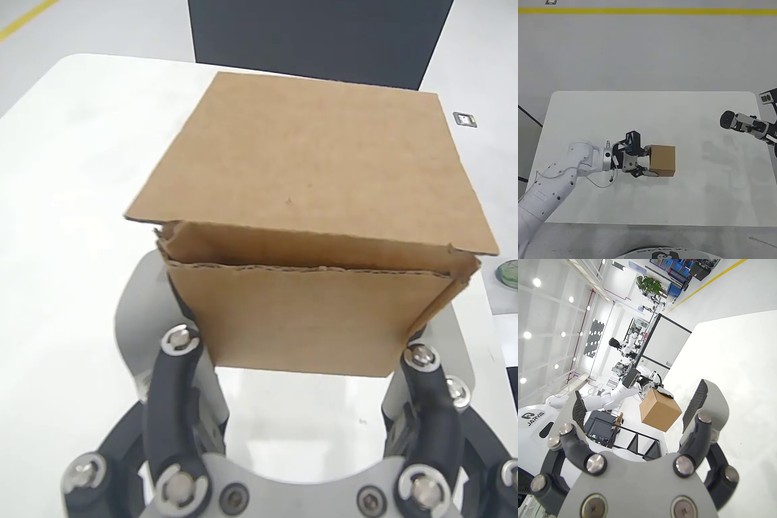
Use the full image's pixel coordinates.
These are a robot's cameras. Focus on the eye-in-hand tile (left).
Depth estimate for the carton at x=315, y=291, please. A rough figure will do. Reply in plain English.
8 centimetres or so.
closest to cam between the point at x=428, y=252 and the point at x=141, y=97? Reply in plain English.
The closer one is the point at x=428, y=252.
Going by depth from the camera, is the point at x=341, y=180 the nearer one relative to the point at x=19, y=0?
Yes.
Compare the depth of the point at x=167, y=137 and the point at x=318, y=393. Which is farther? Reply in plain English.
Looks like the point at x=167, y=137.
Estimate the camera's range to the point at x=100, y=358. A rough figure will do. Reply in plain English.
It's 27 centimetres away.
